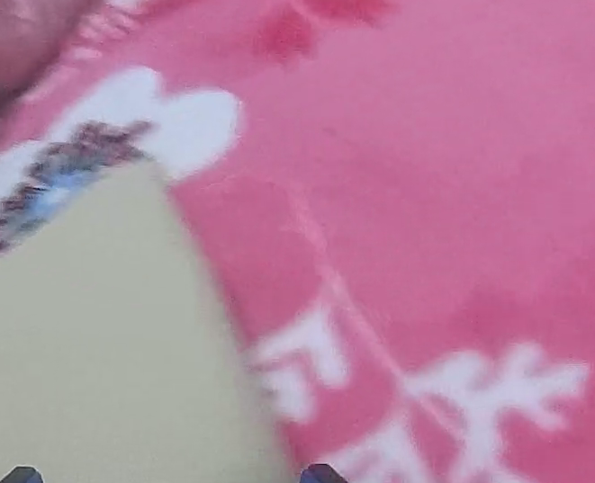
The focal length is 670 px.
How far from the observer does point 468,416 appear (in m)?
0.158

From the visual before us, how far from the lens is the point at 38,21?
0.521m

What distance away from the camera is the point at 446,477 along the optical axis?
0.147 metres

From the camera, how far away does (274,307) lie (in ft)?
0.714

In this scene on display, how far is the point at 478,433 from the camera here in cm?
15.3

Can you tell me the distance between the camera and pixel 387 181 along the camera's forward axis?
0.251 meters

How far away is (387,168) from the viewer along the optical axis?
0.258 metres

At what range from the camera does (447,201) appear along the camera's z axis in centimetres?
22.9
